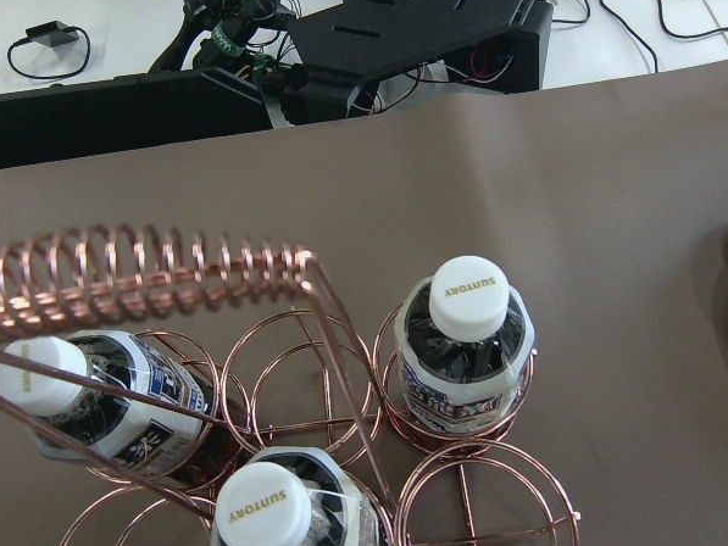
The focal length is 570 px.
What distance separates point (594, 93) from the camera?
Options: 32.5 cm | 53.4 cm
53.4 cm

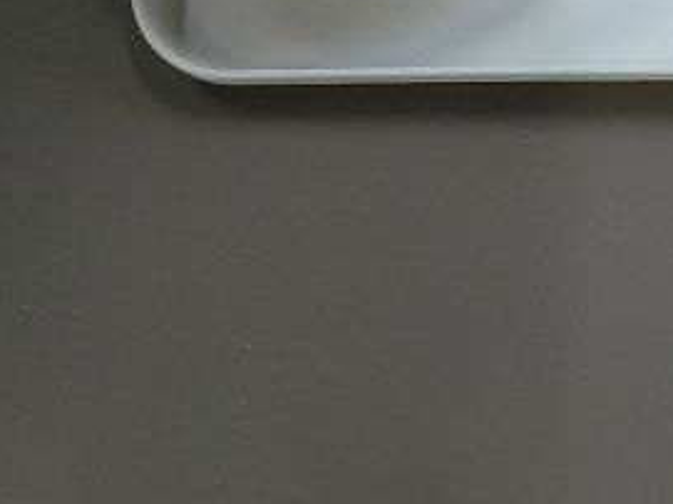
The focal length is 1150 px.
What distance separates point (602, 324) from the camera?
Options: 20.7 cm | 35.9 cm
35.9 cm

